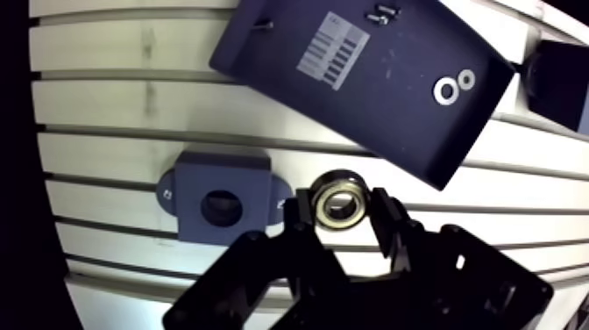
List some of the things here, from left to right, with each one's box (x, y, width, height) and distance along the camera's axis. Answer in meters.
dark blue plastic part: [156, 151, 137, 94], 0.258 m
metal screw: [252, 20, 22, 10], 0.220 m
metal screw: [365, 14, 25, 11], 0.221 m
metal washer: [433, 76, 26, 30], 0.248 m
metal washer: [458, 69, 18, 21], 0.242 m

